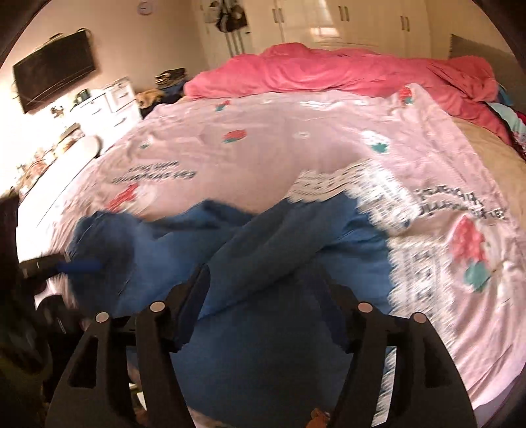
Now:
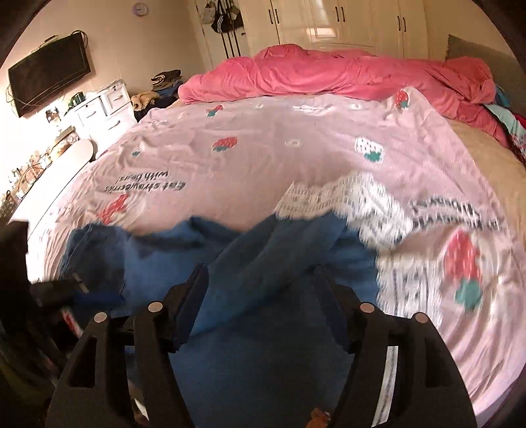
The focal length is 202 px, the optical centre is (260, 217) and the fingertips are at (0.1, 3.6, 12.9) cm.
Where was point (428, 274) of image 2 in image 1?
[437, 255]
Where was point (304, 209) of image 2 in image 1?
[316, 192]
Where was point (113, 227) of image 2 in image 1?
[123, 214]
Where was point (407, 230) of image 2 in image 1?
[415, 214]
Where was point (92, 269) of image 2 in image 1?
[102, 254]
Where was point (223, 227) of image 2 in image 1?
[237, 210]
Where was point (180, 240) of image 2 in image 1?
[194, 223]
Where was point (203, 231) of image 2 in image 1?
[217, 214]
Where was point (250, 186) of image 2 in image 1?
[261, 173]
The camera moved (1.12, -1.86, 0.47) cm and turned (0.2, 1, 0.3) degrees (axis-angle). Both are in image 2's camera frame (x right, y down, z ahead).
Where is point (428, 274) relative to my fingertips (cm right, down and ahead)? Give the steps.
In image 1: (437, 255)
Lens distortion: too large to triangulate
Estimated depth ≈ 13.3 cm
Right of the camera ≈ 15.6 cm
Down from the camera ≈ 5.4 cm
From the fingertips = (right, down, depth) - fingertips = (15.6, 5.4, 13.3) - (0.1, 3.6, 12.9) = (15.5, 1.8, 0.4) cm
Would closing now pinch that exact spot? no
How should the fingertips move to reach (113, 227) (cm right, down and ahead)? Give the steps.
In image 1: (123, 214)
Lens distortion: too large to triangulate
Estimated depth ≈ 25.3 cm
Right of the camera ≈ -22.9 cm
Down from the camera ≈ 1.6 cm
From the fingertips = (right, down, depth) - fingertips = (-22.9, 1.6, 25.3) - (0.1, 3.6, 12.9) = (-23.0, -2.0, 12.4) cm
Would closing now pinch that exact spot? no
